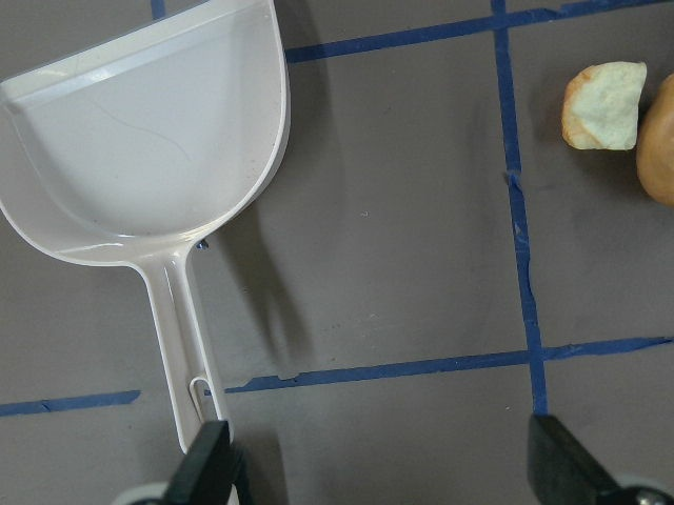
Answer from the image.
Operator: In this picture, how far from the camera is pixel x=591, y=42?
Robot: 339 mm
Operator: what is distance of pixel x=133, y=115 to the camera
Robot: 367 mm
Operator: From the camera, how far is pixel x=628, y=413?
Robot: 353 mm
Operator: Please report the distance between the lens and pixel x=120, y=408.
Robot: 388 mm
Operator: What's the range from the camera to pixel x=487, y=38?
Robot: 343 mm
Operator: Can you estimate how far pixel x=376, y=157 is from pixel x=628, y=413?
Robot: 261 mm
